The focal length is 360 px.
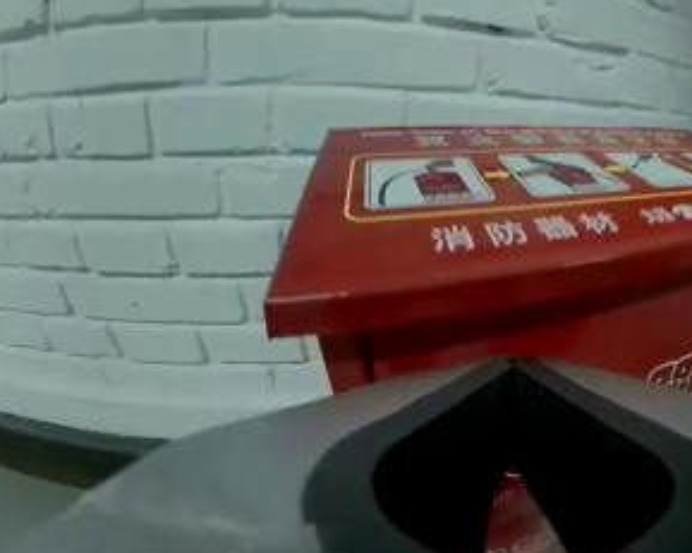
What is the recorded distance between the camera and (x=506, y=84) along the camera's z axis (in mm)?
283

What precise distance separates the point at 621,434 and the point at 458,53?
319 mm

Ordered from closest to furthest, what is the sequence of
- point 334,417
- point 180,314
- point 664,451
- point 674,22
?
point 664,451 < point 334,417 < point 674,22 < point 180,314

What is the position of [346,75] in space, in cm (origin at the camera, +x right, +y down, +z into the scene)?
(-1.0, -17.3, 29.5)

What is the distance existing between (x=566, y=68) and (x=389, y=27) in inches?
7.18

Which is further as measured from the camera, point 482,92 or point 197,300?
point 197,300

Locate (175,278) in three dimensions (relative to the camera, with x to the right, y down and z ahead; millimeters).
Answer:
(-186, 8, 423)

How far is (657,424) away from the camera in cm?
5.7

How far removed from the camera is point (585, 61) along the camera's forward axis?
0.846ft

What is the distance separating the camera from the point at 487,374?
100 millimetres

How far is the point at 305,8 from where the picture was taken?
0.873 feet

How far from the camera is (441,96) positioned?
0.974 ft

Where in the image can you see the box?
(547,223)

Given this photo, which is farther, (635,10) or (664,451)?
(635,10)

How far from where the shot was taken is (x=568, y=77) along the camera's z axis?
270mm

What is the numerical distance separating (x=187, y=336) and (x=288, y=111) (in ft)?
0.966

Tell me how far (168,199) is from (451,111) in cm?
29.2

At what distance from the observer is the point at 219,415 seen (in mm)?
544
